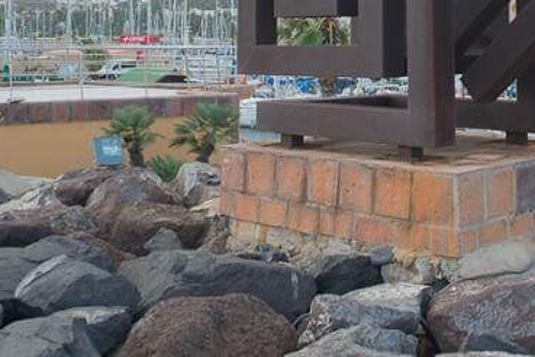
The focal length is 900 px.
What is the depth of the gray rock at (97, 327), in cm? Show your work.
Edge pixels: (52, 314), (132, 314)
True span ≈ 36.7 cm
Apparent span = 132 − 52 = 80 px
Distance = focal length × true span / apparent span = 900 × 36.7 / 80 = 412.9 cm
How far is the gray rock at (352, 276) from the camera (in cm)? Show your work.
Edge pixels: (314, 277), (381, 277)
True span ≈ 37.1 cm
Apparent span = 381 − 314 = 67 px
Distance = focal length × true span / apparent span = 900 × 37.1 / 67 = 498.4 cm
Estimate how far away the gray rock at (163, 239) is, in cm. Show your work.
Edge pixels: (142, 247), (182, 242)
True span ≈ 26.8 cm
Apparent span = √((182 − 142)² + (247 − 242)²) = 40 px
Distance = focal length × true span / apparent span = 900 × 26.8 / 40 = 603.0 cm
